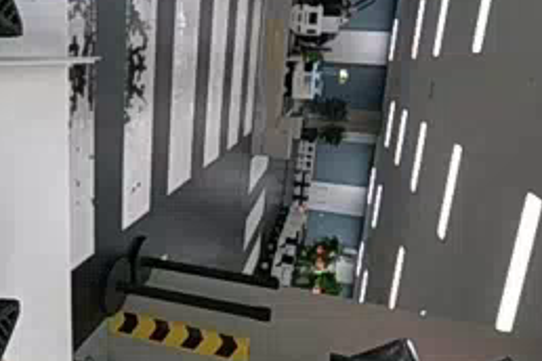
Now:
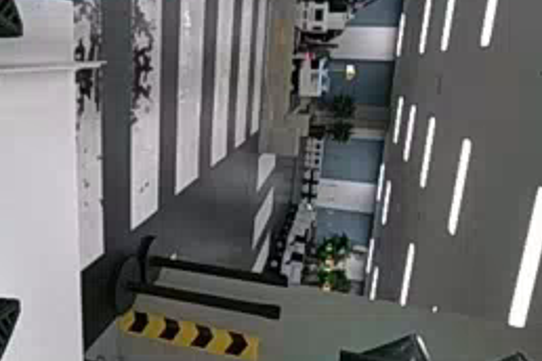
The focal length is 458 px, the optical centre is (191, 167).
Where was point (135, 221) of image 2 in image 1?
[126, 221]
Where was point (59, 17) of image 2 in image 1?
[53, 9]
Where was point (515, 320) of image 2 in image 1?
[503, 324]
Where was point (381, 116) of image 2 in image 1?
[373, 120]
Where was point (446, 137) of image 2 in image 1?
[437, 142]
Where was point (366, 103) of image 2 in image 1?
[358, 107]
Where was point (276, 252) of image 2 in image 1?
[266, 254]
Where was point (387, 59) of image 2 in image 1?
[379, 64]
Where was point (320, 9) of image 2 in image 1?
[314, 12]
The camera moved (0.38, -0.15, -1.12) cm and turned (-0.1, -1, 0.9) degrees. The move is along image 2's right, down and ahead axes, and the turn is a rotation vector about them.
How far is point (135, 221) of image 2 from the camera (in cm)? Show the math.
Same point in image 1: (126, 221)
Lens distortion: small
Corrected for the turn = (126, 221) rotated by (0.1, 1, -0.9) degrees = (135, 221)
Parallax in x = 135 - 135 = 0 px, too small to triangulate
Depth by eye ≈ 270.0 cm
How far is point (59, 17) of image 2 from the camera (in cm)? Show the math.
Same point in image 1: (53, 9)
Lens distortion: small
Corrected for the turn = (53, 9) rotated by (0.1, 1, -0.9) degrees = (59, 11)
Parallax in y = 11 - 17 = -6 px, too small to triangulate
Depth by eye ≈ 53.0 cm
